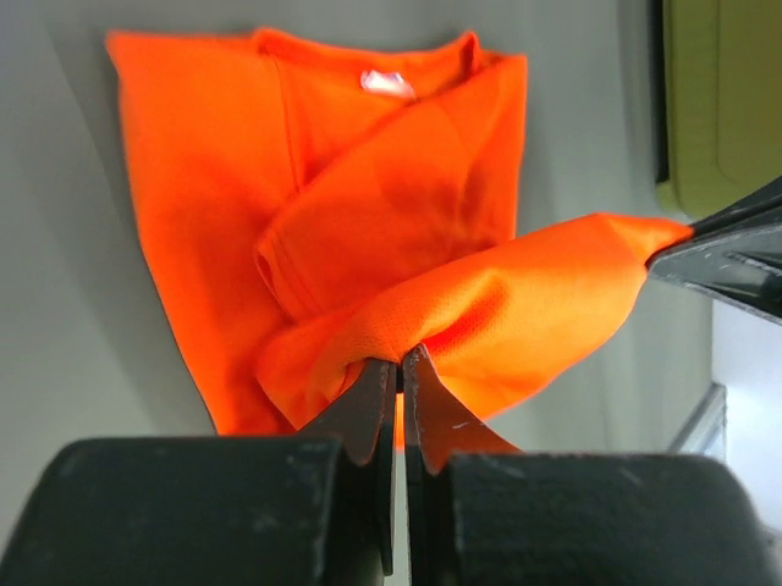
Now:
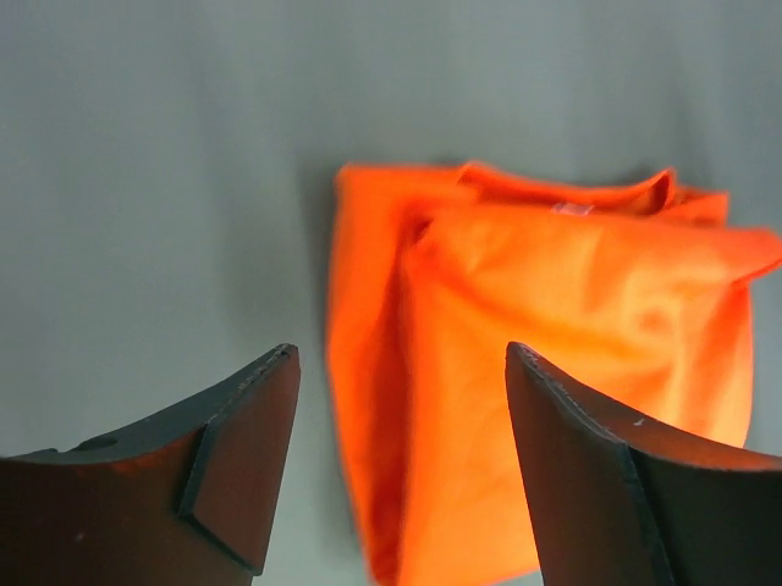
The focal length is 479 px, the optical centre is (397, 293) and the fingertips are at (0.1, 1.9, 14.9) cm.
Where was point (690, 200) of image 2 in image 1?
[498, 63]
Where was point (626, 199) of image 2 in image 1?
[435, 63]
